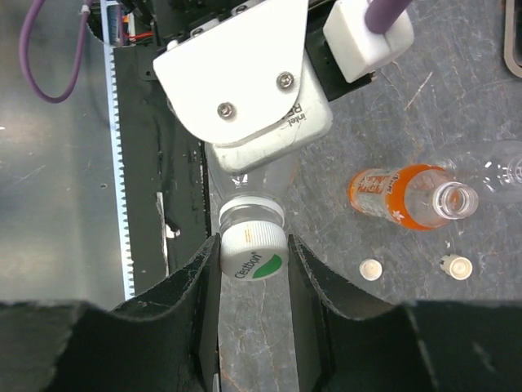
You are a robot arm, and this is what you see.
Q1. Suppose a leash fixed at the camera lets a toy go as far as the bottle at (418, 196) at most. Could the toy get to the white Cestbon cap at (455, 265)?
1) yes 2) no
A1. 2

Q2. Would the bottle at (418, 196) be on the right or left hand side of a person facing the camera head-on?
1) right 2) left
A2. 2

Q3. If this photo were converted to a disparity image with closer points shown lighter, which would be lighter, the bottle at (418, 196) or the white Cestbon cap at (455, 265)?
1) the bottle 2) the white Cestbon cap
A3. 1

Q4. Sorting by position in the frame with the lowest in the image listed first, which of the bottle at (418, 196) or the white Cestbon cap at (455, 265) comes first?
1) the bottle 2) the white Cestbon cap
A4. 2

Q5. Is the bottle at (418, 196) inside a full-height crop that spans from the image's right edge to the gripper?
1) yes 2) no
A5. 1

